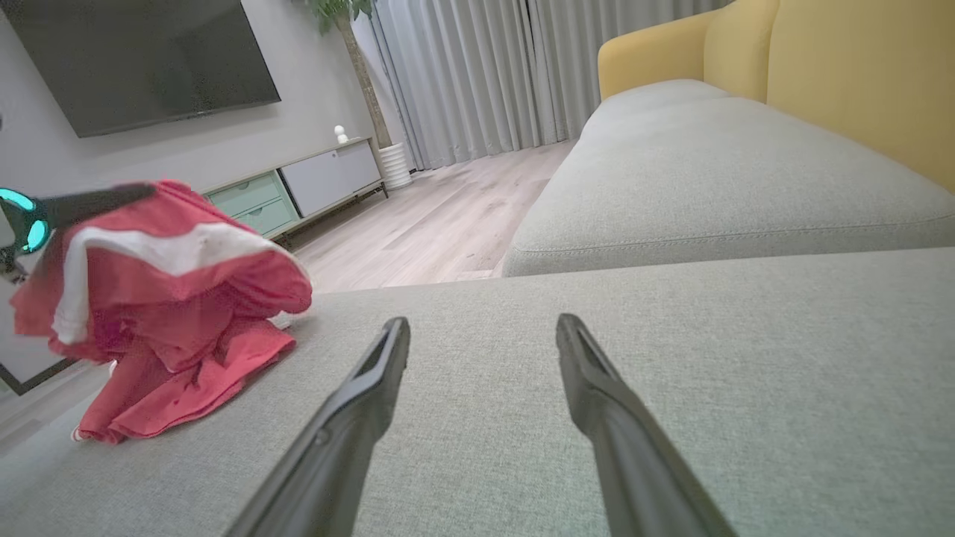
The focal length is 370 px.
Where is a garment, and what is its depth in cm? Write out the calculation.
Location: (165, 298)
Opposite edges: (74, 217), (228, 401)
Size in pixels = sqrt((228 - 74)^2 + (401 - 217)^2) = 240 px
True size: about 18.4 cm
Depth = focal length * true size / size in pixels = 370 * 18.4 / 240 = 28.4 cm
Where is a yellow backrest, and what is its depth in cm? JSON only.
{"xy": [858, 68], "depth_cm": 61.4}
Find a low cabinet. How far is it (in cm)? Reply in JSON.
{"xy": [313, 187], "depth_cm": 237.4}
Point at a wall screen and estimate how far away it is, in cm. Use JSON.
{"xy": [142, 60], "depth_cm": 175.8}
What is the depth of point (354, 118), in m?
3.166
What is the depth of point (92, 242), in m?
0.260
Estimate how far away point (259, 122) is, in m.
2.399
